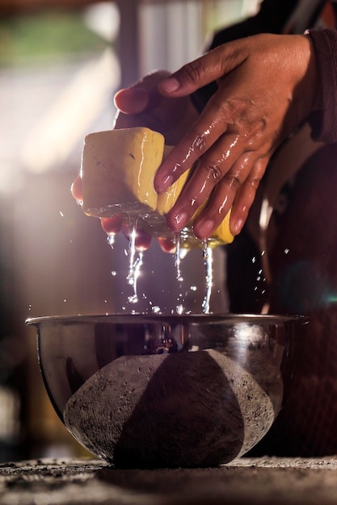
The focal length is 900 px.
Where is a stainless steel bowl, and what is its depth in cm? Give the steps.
Location: (167, 382)
Edges: (46, 382), (291, 380)
Span in pixels = sqrt((291 - 46)^2 + (382 - 380)^2) = 245 px
Actual span: about 19.0 cm
Depth = focal length * actual span / span in pixels = 900 * 19.0 / 245 = 69.8 cm
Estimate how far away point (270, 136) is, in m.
0.90
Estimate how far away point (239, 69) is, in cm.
84.4
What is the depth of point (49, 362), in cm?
74.2
